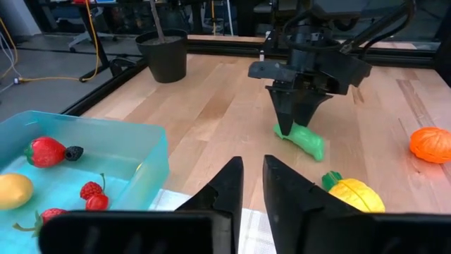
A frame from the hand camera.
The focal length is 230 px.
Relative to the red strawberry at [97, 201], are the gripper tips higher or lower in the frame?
Higher.
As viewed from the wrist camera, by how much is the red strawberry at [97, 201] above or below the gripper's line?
Down by 11.4 cm.
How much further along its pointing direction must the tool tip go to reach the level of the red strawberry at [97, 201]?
12.2 cm.
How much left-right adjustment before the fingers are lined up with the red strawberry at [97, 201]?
Left by 16.2 cm.
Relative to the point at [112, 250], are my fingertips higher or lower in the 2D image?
Higher.
